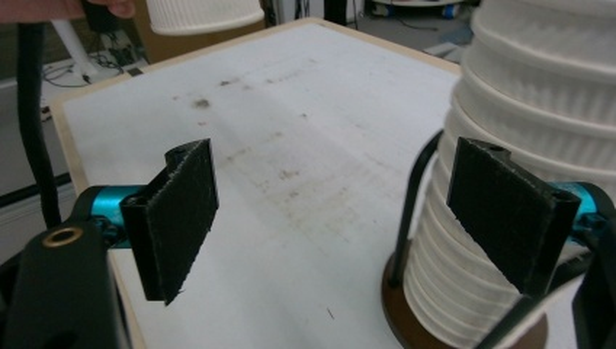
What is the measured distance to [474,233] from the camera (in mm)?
96

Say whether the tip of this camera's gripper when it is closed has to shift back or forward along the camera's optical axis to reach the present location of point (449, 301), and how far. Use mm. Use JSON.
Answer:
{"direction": "forward", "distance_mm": 59}

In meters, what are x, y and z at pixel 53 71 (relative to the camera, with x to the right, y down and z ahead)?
(-1.663, -0.665, 2.043)

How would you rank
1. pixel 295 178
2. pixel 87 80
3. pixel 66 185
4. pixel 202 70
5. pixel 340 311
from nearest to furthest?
pixel 340 311 → pixel 295 178 → pixel 202 70 → pixel 66 185 → pixel 87 80

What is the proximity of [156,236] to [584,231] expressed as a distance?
9.8cm

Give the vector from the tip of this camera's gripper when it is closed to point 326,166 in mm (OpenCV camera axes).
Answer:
(11, -15, 232)

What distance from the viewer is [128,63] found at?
202.3 cm

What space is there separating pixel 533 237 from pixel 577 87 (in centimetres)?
4.5

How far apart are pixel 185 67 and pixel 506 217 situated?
593mm

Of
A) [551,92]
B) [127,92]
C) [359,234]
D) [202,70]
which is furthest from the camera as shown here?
[202,70]

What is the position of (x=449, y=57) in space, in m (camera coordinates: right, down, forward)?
(0.764, -0.628, 1.694)

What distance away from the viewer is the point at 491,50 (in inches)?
4.12

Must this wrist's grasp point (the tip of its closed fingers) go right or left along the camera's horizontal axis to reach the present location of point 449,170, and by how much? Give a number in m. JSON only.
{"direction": "right", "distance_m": 0.051}

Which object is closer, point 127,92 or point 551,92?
point 551,92

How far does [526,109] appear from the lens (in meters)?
0.10

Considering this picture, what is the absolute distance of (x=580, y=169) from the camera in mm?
93

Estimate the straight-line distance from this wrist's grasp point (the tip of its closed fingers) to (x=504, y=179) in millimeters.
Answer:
53

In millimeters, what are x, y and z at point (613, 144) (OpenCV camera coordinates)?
(87, -8, 89)

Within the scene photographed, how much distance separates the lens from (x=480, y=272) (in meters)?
0.14

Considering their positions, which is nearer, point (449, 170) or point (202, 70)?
point (449, 170)

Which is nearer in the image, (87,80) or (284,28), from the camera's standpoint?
(284,28)

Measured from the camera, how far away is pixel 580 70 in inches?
3.23

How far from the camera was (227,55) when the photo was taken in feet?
1.95

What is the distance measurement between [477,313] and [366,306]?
0.08 metres

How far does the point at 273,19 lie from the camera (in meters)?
2.08

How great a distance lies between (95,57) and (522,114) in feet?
8.67

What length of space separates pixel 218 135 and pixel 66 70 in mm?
2300
